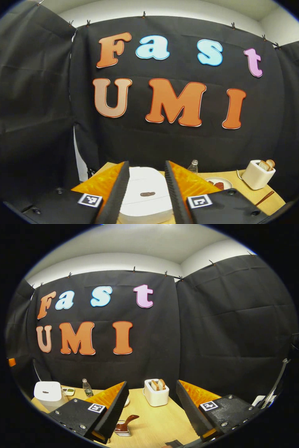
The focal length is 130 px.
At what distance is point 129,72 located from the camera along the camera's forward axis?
2.609 feet

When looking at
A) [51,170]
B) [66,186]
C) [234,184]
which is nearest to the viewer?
[234,184]

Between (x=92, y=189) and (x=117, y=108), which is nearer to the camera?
(x=92, y=189)

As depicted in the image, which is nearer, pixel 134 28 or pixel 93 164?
pixel 134 28

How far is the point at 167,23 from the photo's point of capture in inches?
28.65

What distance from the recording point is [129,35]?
0.779 meters

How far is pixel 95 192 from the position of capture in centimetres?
7.0

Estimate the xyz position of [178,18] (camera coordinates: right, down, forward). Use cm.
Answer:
(24.0, -84.6, 70.8)

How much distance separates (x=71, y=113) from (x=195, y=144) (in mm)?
981

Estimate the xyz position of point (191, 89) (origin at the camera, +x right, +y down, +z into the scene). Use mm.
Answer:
(254, -158, 730)

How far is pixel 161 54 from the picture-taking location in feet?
2.464

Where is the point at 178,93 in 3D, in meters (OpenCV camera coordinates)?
(0.179, -0.128, 0.747)

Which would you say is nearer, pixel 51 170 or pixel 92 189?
pixel 92 189

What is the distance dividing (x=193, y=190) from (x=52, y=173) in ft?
3.329

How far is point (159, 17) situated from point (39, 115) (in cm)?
119.7

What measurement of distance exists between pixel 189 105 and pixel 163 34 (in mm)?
604

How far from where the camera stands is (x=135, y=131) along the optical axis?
32.35 inches

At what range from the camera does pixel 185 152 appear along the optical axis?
30.01 inches

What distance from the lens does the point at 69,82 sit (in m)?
0.877

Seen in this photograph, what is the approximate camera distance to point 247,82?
0.651m

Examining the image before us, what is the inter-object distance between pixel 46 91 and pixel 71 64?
15.00 inches

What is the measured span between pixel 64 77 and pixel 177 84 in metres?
0.874

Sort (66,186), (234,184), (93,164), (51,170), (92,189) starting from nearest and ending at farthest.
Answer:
(92,189) → (234,184) → (51,170) → (66,186) → (93,164)
